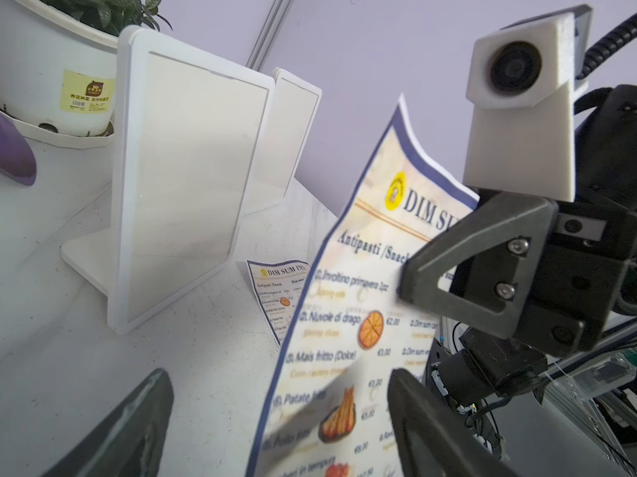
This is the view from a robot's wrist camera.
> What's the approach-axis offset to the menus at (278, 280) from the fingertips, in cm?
26.9
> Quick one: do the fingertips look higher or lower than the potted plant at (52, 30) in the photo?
lower
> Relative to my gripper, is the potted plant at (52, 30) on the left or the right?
left
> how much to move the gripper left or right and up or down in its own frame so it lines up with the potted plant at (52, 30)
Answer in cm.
left 24.1; up 13.2
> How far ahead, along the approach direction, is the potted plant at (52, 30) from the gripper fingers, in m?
0.280
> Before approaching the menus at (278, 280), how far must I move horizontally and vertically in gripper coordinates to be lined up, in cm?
left 0.9; down 16.1
